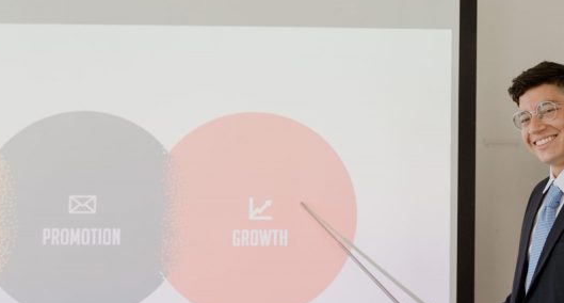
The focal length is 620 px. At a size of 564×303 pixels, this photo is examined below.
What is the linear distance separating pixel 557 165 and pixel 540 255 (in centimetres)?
25

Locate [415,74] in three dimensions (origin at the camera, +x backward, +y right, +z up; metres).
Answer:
(-1.95, 0.42, 0.24)

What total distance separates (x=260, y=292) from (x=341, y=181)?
426 millimetres

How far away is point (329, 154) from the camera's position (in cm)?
196

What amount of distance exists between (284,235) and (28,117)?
0.87 metres

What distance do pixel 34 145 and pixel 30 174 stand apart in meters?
0.09

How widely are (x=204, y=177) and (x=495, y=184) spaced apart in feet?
3.36

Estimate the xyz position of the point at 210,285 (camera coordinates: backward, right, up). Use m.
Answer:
(-1.94, -0.22, -0.41)

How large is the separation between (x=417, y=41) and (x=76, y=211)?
1186mm

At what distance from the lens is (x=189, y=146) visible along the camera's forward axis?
78.6 inches

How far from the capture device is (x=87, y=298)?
77.5 inches

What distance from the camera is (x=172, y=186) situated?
1.99 metres

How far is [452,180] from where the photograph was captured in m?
1.91

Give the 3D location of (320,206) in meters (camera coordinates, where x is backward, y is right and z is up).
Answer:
(-1.94, 0.12, -0.17)

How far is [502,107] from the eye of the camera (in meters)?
2.17

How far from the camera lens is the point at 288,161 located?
197 centimetres

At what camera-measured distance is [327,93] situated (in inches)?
77.8

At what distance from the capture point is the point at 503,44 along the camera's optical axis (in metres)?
2.19
